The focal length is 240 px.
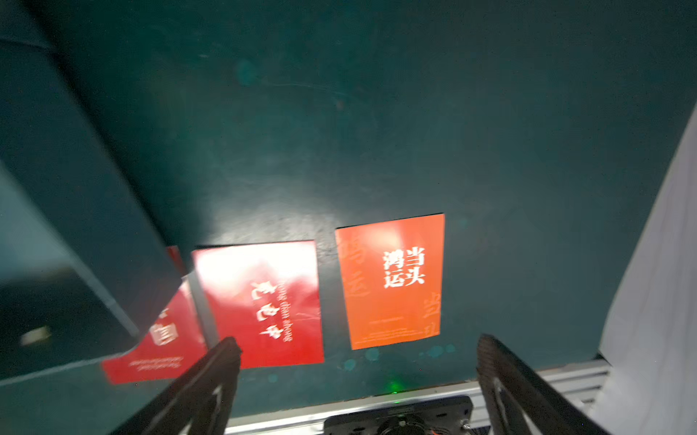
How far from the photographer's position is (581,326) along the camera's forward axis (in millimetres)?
325

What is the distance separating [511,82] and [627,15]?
10.0cm

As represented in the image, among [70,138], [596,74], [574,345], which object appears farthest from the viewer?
[574,345]

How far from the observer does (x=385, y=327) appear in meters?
0.269

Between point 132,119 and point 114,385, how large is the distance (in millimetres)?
256

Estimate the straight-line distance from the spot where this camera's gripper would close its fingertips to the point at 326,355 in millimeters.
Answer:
206

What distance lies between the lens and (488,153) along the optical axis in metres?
0.216

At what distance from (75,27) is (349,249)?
22.5 cm

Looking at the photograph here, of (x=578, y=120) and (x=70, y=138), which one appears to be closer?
(x=70, y=138)

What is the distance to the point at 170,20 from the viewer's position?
150 mm

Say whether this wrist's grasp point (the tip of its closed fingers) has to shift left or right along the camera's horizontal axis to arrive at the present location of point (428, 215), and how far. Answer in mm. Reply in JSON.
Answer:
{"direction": "right", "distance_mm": 69}

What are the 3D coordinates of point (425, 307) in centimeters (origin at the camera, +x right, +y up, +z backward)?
(7.9, -9.6, -26.6)

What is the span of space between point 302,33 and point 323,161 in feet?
0.264

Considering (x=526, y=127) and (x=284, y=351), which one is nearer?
(x=526, y=127)

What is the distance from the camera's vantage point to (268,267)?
222 mm

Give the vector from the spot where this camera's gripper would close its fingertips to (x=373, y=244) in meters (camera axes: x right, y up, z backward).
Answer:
(0.019, 0.024, -0.133)

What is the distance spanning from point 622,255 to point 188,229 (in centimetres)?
45.9

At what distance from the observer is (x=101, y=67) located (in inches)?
6.00

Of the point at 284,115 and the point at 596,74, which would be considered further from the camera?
the point at 596,74

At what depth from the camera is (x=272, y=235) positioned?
0.692 feet

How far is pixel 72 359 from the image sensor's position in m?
0.150

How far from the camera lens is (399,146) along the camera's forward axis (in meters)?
0.201

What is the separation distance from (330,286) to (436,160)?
0.147 metres

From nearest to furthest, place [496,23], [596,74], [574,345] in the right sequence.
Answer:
[496,23] → [596,74] → [574,345]

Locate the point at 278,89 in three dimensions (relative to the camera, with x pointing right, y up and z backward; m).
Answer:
(-0.053, 0.082, -0.173)

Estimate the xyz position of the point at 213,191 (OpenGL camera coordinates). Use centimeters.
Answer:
(-10.9, 1.6, -19.0)

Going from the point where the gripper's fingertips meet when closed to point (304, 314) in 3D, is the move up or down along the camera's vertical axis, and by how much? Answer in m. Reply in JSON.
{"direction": "down", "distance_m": 0.045}
